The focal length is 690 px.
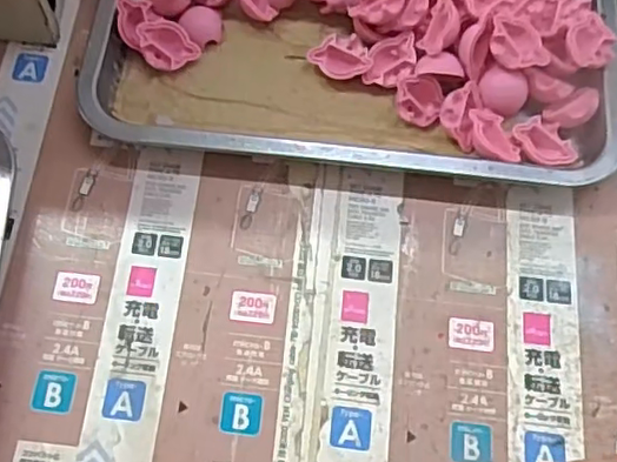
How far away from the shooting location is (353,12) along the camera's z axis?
1.349 feet

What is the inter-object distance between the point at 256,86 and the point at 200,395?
0.19 metres

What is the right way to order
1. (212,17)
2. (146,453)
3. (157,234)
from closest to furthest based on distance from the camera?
(146,453) < (157,234) < (212,17)

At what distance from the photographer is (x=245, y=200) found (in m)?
0.39

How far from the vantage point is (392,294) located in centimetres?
37.7

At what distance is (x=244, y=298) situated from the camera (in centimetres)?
37.1

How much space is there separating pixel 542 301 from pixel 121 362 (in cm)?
22.6

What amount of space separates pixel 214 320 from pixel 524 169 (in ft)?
0.61

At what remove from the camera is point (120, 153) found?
0.40 metres

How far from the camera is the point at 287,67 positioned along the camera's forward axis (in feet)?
1.39

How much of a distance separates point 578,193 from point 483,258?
7.0cm

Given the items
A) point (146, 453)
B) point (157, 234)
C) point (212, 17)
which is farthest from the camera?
point (212, 17)

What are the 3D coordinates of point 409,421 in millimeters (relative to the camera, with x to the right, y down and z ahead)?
(50, 96, 352)

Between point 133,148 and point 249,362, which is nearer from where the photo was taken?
point 249,362

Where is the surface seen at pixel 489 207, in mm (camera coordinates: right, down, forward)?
(102, -13, 399)

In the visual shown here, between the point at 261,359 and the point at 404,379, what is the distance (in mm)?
74

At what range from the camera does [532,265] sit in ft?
1.27

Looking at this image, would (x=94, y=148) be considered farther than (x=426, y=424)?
Yes

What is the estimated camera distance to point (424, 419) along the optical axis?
0.35 meters

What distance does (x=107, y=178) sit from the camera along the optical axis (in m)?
0.39

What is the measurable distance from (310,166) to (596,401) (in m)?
0.20

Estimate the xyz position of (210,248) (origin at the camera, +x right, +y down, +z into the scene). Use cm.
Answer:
(-5.5, 1.0, 38.0)

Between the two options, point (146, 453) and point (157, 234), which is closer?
point (146, 453)
